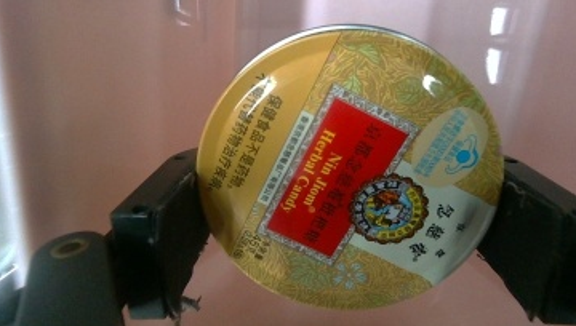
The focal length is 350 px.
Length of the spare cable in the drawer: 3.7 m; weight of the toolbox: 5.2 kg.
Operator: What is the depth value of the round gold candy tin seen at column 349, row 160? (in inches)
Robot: Approx. 3.0 in
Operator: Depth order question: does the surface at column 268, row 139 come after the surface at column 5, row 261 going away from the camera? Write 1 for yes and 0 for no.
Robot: 0
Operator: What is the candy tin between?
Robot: The candy tin is between the two black gripper fingers.
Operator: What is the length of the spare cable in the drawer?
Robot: 3.7 m
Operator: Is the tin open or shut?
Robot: The tin looks shut, with its lid facing the camera.
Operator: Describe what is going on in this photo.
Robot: Two black gripper fingers are on either side of a round gold tin of Nin Jiom Herbal Candy. The lid has a red label, Chinese writing and a round emblem. Behind it is a plain, shiny pinkish surface.
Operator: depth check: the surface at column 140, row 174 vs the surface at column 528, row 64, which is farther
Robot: The surface at column 140, row 174
